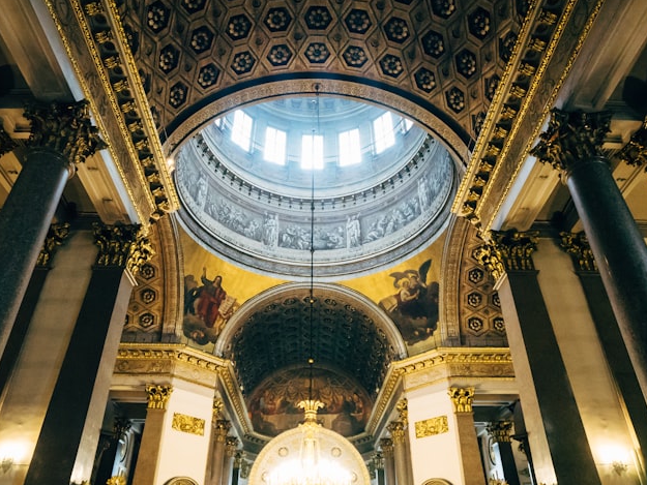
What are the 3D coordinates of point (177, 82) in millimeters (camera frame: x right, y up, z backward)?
(-2743, 3007, -8996)

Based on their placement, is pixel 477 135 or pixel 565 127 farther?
pixel 477 135

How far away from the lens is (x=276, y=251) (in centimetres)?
1842

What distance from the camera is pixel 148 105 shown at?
8.23m

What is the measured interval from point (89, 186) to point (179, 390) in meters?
8.42

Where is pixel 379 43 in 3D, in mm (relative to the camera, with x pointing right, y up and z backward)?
(1069, 3828, -9319)

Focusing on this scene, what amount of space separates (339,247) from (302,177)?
3832 millimetres

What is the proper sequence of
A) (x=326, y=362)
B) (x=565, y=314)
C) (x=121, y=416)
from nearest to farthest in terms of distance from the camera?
(x=565, y=314), (x=121, y=416), (x=326, y=362)

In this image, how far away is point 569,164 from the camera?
21.6 feet

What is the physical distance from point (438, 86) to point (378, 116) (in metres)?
11.7

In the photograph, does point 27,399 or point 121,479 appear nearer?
point 27,399

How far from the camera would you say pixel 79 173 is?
8.02m

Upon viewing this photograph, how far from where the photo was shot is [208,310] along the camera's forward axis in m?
16.3

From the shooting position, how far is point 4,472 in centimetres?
680

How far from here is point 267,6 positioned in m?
8.78

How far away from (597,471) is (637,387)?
1490 mm

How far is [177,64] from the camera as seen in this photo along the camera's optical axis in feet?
28.7

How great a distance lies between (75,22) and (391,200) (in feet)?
44.2

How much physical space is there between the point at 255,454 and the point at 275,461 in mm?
5727

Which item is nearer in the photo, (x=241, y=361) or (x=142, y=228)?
(x=142, y=228)

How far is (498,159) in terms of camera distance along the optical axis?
889cm

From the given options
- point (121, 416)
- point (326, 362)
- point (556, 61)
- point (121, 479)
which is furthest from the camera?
point (326, 362)

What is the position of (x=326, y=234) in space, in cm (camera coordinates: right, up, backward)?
(11, 33, -1918)
